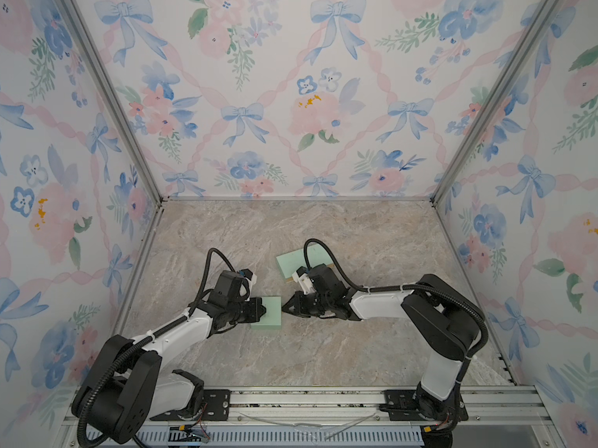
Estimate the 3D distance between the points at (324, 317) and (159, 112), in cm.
84.1
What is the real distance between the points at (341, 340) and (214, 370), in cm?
37.6
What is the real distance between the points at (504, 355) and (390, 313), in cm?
58.1
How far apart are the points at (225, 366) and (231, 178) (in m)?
0.703
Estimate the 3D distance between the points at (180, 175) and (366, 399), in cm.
101.0
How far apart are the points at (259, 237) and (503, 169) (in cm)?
83.4
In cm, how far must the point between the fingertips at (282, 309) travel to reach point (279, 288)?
9.0
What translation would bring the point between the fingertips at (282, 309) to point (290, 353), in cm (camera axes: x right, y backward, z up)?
2.5, 5.4, -11.3
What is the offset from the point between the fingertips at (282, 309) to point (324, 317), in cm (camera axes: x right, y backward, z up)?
11.8, 8.7, 0.2
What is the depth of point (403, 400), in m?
0.761
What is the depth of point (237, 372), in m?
0.815
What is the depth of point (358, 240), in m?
1.107
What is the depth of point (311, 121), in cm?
101.0
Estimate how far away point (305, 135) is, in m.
1.050
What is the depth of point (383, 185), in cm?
122.2
